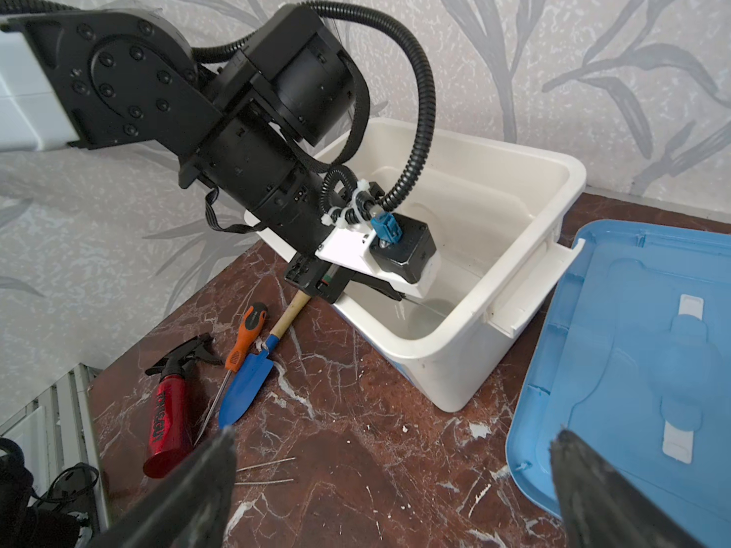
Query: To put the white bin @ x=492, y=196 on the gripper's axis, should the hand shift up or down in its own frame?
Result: Down
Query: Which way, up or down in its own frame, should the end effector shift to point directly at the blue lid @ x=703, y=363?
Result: Down
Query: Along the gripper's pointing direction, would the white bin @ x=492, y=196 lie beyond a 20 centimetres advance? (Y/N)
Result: Y
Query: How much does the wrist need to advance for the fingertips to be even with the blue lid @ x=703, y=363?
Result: 6.8 inches
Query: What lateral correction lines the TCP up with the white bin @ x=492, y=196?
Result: 4.9 inches to the right
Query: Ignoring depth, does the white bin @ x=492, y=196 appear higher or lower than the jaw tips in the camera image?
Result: Higher
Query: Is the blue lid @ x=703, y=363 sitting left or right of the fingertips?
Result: Right
